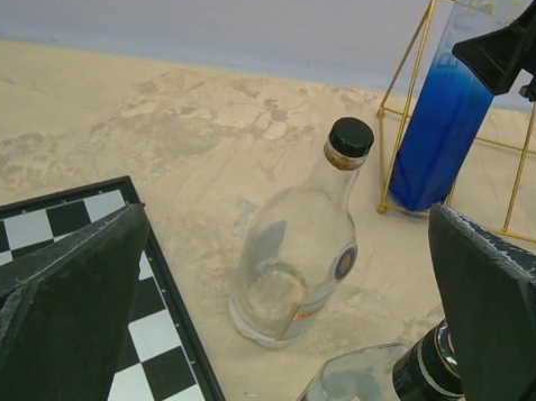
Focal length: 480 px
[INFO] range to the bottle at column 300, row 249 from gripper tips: 8.6 inches
